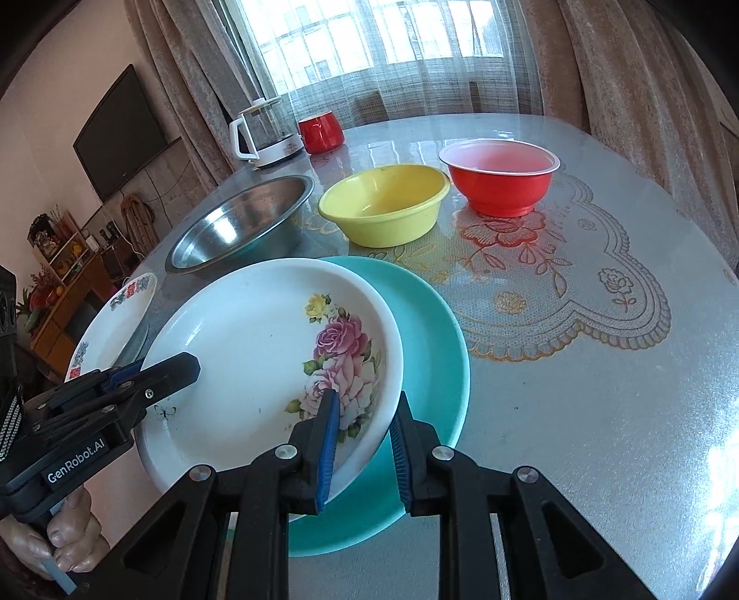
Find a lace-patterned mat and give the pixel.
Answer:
(554,286)

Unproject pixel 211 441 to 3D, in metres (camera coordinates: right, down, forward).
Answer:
(-0.084, 0.065, 0.130)

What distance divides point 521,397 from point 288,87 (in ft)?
3.992

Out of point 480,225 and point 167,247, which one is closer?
point 480,225

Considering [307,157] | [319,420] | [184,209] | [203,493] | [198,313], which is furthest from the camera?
[184,209]

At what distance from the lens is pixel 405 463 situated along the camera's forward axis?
0.075 metres

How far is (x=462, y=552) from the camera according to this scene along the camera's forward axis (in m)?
0.041

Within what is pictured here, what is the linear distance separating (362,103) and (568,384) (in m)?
1.124

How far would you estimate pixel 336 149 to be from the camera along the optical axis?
20.96 inches

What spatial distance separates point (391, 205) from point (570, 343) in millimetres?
210

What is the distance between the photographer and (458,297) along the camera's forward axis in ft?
0.587

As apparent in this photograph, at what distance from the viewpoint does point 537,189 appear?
18.6 centimetres

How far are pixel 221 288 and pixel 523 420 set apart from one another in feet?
0.634

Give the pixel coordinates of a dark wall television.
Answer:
[119,134]

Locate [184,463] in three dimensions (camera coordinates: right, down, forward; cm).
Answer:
(-9.5, 7.4, 11.4)

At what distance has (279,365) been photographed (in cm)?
15.6

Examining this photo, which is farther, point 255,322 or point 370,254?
point 370,254

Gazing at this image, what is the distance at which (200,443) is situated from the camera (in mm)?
128

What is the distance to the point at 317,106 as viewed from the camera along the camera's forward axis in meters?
0.840
